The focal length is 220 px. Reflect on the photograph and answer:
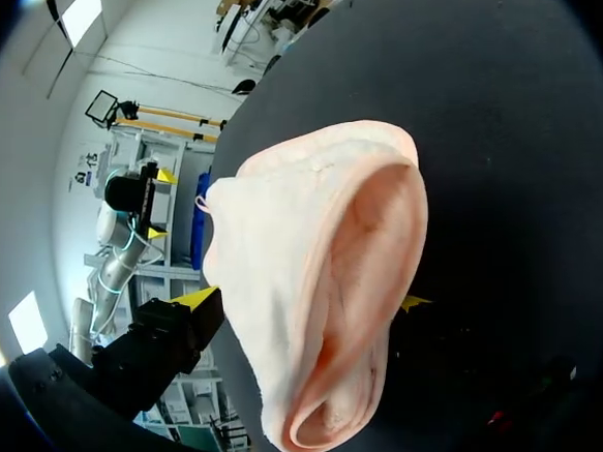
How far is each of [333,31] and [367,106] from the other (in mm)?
128

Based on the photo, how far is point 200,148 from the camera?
187.9 cm

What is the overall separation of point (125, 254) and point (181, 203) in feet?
5.58

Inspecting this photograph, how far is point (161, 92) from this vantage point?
5.084ft

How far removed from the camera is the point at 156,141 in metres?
1.59

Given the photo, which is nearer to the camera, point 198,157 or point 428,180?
point 428,180

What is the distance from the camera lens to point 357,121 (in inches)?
4.90

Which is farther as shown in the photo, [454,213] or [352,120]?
[352,120]

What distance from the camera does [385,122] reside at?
10.9 centimetres

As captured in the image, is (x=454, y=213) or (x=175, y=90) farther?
(x=175, y=90)

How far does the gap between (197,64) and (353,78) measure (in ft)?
8.13

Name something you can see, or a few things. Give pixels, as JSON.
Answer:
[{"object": "towel", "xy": [276, 232]}]

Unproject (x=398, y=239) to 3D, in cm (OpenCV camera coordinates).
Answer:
(3.5, 0.5, 7.3)

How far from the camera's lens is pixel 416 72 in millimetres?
87

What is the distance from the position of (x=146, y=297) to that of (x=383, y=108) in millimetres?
2414

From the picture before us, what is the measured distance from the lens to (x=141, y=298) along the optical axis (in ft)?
5.59

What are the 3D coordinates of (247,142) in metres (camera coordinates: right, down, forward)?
(-0.092, -0.143, 0.346)

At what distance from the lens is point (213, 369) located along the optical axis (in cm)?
197.2
